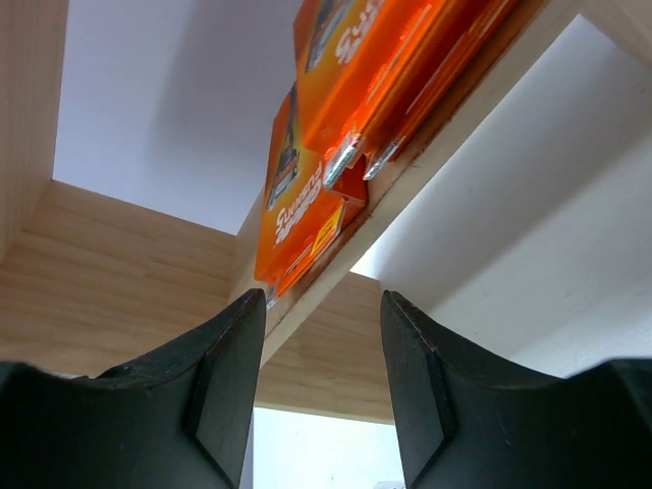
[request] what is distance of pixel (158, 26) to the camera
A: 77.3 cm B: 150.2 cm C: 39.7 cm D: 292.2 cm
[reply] C
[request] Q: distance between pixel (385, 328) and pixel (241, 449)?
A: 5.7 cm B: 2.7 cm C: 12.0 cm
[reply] A
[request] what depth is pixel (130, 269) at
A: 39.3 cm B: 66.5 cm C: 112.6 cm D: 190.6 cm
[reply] A
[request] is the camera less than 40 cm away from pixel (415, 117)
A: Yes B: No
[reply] A
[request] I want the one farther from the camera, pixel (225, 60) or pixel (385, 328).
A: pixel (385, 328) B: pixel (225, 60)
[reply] B
